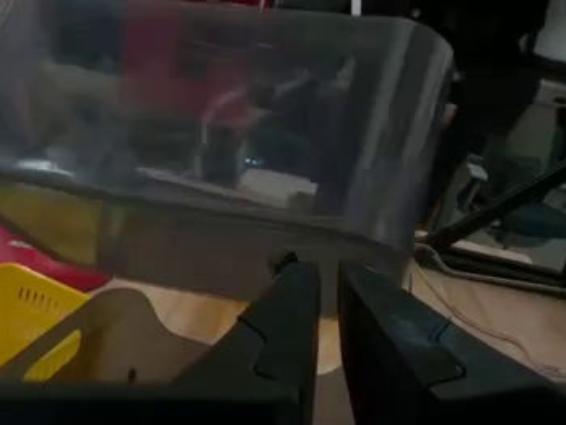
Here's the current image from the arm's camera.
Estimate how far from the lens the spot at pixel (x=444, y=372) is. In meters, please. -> 0.062 m
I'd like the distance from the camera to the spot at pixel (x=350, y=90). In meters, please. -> 0.150 m
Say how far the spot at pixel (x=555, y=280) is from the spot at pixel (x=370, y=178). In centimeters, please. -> 80.6 cm
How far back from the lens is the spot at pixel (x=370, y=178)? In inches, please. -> 5.7 in
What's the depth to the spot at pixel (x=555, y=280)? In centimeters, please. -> 83.1 cm
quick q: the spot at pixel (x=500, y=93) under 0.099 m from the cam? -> no
